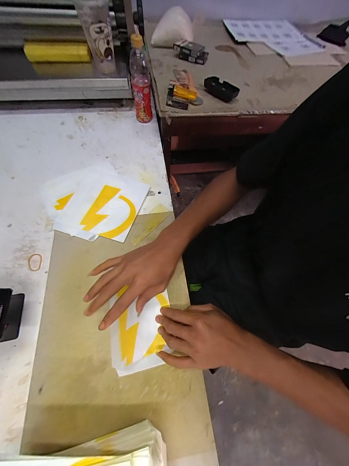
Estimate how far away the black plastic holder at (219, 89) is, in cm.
51.7
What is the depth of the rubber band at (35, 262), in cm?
35.2
